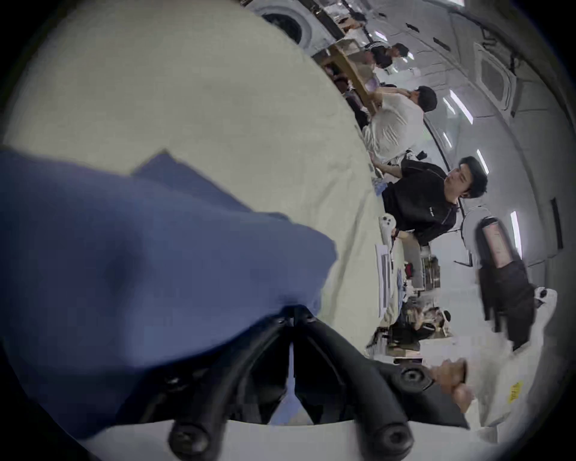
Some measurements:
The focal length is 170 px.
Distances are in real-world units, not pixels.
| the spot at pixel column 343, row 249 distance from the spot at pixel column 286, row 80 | 0.308 m. |
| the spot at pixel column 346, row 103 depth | 0.815 m. |
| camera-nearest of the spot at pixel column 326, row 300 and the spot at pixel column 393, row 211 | The spot at pixel column 326, row 300. |
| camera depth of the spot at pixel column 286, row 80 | 0.225 m. |
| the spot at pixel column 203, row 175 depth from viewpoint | 0.098 m. |
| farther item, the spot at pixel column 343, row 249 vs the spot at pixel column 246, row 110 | The spot at pixel column 343, row 249. |
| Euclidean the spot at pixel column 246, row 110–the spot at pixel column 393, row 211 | 0.993 m. |
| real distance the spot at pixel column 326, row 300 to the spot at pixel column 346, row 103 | 1.107 m. |
